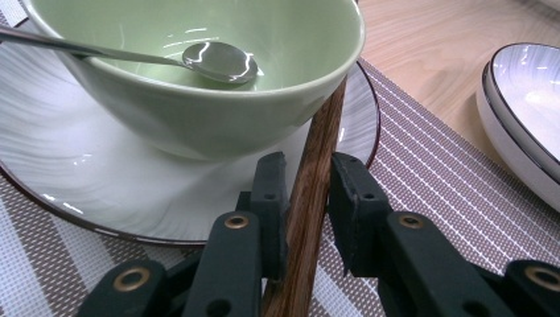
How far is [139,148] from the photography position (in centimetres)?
13.9

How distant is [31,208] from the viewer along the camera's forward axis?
120mm

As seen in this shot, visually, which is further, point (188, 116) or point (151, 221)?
point (151, 221)

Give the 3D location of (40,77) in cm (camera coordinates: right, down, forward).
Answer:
(-11.5, -3.9, 13.6)

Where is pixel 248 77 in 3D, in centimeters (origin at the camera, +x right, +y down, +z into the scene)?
(-1.8, -4.7, 16.5)

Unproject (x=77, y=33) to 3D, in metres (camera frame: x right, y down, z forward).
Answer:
(-0.075, -0.046, 0.105)

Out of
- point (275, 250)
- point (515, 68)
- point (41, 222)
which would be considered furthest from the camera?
point (515, 68)

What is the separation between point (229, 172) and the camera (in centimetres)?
14.4

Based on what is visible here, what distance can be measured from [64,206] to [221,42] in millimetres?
119

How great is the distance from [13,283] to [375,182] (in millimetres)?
132

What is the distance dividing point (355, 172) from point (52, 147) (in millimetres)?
127

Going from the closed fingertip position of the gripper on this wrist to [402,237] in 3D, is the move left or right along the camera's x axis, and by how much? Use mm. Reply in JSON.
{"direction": "right", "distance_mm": 17}

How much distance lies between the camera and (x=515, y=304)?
5.3 cm

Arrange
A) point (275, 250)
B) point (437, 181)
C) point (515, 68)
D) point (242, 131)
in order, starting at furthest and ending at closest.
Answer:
1. point (515, 68)
2. point (437, 181)
3. point (242, 131)
4. point (275, 250)

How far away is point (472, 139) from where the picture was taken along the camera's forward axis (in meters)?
0.210

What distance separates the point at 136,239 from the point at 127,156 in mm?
58

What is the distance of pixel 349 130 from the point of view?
0.158m

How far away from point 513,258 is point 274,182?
15.6 cm

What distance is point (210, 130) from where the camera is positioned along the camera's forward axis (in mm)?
91

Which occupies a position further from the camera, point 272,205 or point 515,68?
point 515,68

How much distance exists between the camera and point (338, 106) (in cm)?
12.4

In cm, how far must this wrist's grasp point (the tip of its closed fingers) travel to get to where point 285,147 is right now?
4.9

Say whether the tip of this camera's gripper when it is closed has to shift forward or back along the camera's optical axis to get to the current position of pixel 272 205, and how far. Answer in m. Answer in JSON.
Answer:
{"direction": "back", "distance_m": 0.040}

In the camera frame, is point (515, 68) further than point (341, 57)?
Yes

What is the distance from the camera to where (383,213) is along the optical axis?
7.4 cm

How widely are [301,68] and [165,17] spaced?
78 mm

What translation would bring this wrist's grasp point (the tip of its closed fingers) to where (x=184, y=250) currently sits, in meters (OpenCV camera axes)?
(-0.051, 0.032, 0.010)
